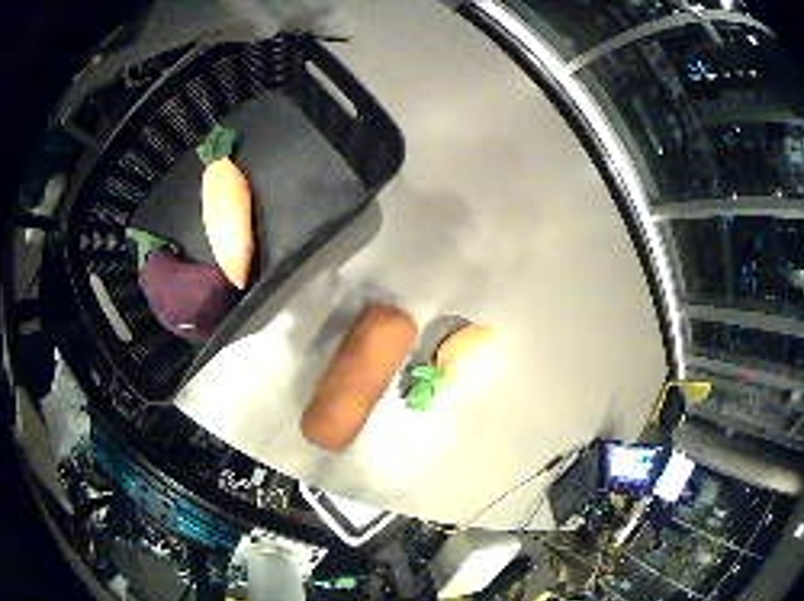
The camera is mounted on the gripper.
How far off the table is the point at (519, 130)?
It's 0.0 cm up.
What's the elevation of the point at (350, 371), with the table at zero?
It's 7.2 cm up.
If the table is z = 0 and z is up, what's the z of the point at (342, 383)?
Its height is 7.2 cm.
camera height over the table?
It's 34.8 cm up.
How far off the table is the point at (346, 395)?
Its height is 7.7 cm.
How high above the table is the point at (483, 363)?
It's 8.4 cm up.
